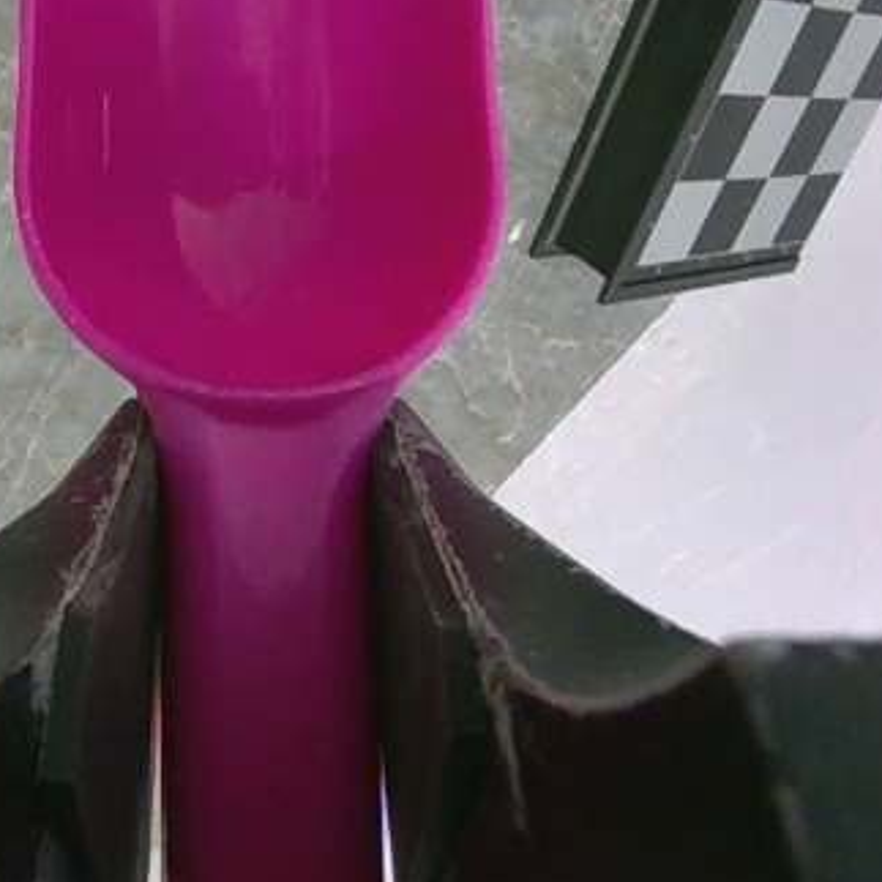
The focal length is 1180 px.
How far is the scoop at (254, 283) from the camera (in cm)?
13.2
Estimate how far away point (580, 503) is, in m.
0.574
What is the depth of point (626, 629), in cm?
7.8
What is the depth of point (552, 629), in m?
0.078
